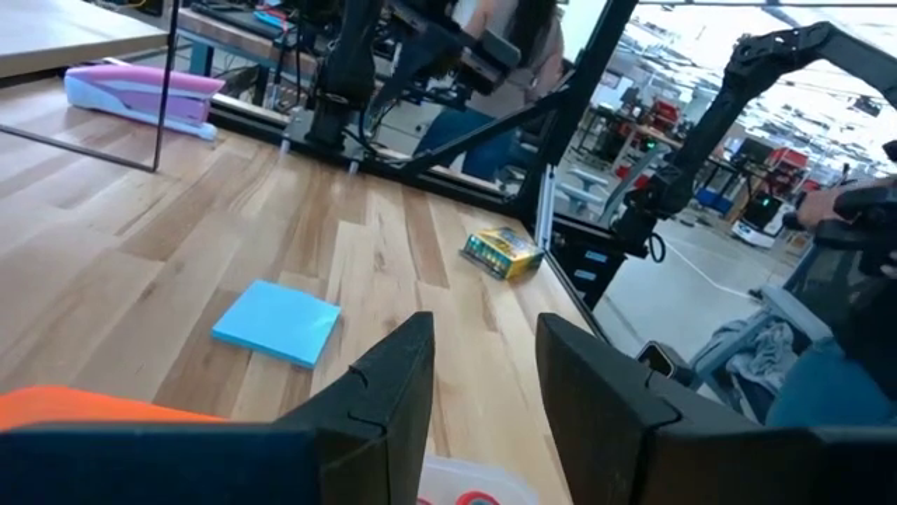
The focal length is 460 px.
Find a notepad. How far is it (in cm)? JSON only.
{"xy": [278, 321], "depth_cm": 35.8}
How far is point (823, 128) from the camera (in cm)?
389.8
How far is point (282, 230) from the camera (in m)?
0.494
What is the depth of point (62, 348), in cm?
27.4
